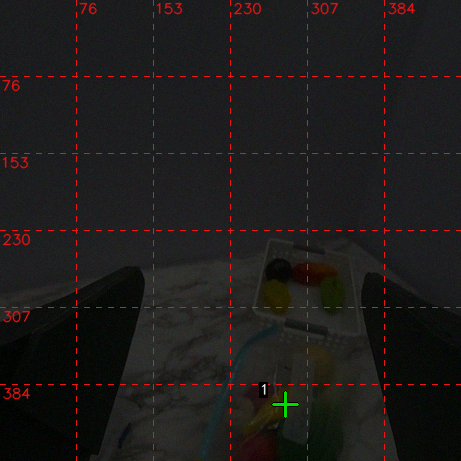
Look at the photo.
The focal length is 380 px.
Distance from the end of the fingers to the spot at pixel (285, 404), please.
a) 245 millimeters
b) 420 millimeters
b
